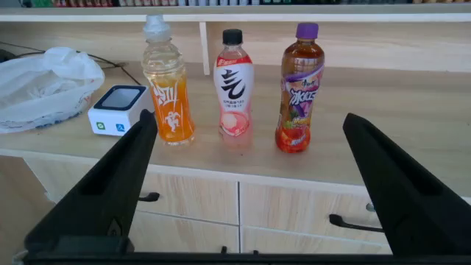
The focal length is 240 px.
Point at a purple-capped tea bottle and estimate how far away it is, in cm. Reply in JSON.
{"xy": [301, 90], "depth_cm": 33.1}
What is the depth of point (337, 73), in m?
0.69
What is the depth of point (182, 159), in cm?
43.4
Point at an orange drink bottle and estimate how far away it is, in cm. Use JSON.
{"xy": [168, 84], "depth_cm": 37.2}
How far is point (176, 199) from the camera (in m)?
0.47
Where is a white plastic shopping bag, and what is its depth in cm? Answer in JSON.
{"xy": [40, 87], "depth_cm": 66.5}
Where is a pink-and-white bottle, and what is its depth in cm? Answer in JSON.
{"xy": [233, 90], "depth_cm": 35.0}
